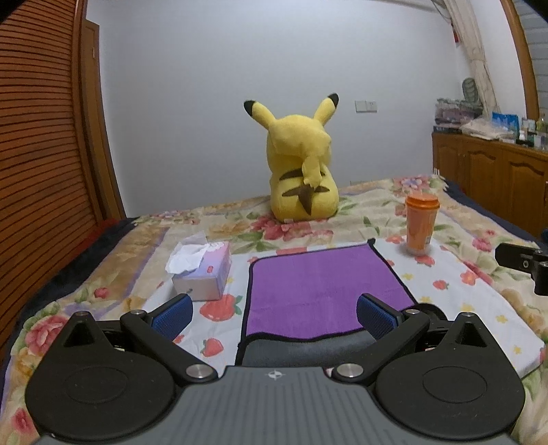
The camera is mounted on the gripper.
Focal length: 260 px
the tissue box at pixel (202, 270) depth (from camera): 46.7 centimeters.
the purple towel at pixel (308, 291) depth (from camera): 46.9 centimeters.
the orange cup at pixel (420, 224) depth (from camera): 50.3 centimeters.
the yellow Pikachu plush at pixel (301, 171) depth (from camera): 80.6 centimeters.
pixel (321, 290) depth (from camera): 46.5 centimeters.
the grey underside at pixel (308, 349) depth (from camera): 32.0 centimeters.
